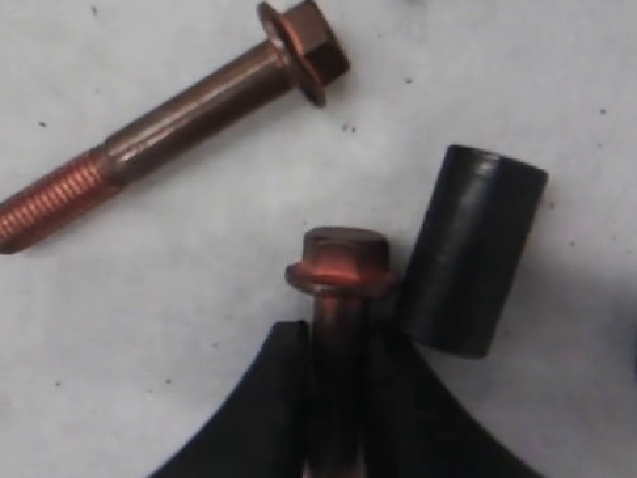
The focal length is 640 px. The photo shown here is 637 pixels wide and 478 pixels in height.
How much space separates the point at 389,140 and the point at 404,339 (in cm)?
3.6

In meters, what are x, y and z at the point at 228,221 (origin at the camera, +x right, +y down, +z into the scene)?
(-0.017, -0.003, 0.119)

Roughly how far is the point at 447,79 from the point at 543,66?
0.017 m

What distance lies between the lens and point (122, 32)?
11.7 centimetres

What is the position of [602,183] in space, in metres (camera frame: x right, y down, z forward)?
(0.051, -0.010, 0.114)

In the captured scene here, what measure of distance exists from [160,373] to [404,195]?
0.056 meters

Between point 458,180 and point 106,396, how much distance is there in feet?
0.251

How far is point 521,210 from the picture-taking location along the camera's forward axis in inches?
3.97

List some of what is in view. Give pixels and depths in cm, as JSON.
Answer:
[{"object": "bolt", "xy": [338, 273], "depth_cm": 10.2}, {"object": "loose sleeve", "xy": [475, 252], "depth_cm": 10.2}]

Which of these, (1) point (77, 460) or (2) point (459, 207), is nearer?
(2) point (459, 207)

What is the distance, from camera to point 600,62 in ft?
0.366

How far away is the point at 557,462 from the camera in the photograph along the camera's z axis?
0.119 meters

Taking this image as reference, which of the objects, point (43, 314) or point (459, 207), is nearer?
point (459, 207)

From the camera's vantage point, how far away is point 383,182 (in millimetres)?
116

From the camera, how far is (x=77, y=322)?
12.3 centimetres

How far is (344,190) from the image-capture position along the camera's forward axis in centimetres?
11.7

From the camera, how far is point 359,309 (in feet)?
0.349
